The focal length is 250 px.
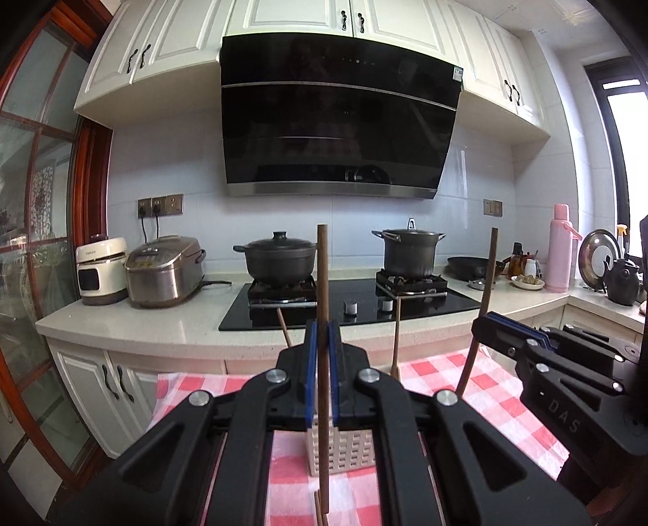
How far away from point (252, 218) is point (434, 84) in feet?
3.12

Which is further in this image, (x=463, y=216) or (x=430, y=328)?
(x=463, y=216)

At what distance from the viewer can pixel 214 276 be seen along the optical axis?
1.05 metres

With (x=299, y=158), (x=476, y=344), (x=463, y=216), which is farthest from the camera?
(x=463, y=216)

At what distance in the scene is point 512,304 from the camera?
2.233 ft

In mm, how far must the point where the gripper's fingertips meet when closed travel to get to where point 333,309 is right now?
603

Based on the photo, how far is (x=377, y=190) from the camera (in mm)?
1011

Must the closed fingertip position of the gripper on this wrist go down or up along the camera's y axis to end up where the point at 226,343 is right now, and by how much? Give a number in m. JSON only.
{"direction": "down", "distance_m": 0.138}

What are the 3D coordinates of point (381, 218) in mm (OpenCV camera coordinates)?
(273, -224, 1136)

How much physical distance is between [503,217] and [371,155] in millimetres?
999

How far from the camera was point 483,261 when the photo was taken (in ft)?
3.51

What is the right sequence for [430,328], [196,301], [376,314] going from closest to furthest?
[430,328] < [376,314] < [196,301]

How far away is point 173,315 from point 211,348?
10.02 inches

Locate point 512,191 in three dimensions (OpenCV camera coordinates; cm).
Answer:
(121.9, -48.1, 122.5)

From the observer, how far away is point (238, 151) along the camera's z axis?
81.7 cm

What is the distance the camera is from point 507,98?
741 mm

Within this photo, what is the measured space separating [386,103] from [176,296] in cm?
100.0

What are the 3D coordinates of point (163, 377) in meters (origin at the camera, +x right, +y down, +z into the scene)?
(-0.407, 0.283, 0.498)

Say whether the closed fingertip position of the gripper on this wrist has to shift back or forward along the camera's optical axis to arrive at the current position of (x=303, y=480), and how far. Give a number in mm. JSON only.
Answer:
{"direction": "forward", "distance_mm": 135}

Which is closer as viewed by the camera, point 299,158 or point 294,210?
point 299,158

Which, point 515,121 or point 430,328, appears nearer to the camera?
point 430,328

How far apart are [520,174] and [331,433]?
1.73m

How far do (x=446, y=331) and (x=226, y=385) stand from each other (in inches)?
22.13

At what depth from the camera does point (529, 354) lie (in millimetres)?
89

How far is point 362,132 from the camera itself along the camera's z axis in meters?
0.83

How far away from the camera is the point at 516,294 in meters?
0.79

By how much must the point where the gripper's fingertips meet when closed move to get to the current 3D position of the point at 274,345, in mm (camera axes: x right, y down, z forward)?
(-106, 138, 391)
